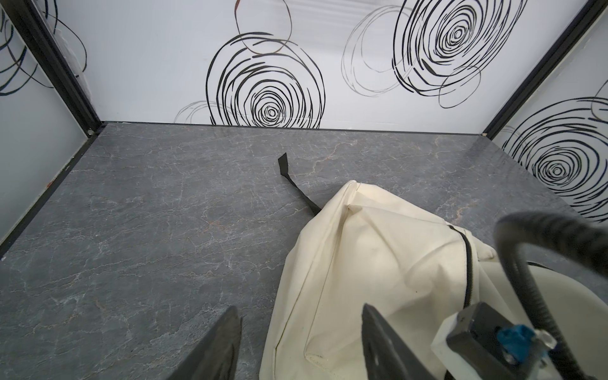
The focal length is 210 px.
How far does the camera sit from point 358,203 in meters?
0.363

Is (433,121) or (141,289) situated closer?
(141,289)

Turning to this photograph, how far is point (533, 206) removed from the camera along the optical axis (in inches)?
20.09

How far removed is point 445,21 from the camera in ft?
1.680

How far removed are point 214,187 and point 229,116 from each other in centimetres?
25.5

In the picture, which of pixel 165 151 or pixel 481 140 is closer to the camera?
pixel 165 151

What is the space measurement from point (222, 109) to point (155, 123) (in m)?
0.166

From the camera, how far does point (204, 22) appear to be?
449 millimetres

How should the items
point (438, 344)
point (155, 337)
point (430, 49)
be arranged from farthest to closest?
point (430, 49)
point (155, 337)
point (438, 344)

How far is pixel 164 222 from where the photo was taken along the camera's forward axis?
0.350 metres

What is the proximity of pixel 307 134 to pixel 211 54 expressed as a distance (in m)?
0.283

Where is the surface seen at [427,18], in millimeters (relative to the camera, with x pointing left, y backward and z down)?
(-298, -504, -386)

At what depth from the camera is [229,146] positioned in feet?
1.643

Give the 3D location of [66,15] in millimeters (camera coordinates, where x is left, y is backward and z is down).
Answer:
(454, -409, -319)

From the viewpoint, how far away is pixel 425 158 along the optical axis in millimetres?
583

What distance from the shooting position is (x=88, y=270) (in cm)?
28.8

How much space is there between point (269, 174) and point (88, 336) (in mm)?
337

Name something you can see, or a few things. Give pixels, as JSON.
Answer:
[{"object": "cream fabric", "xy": [362, 262]}]
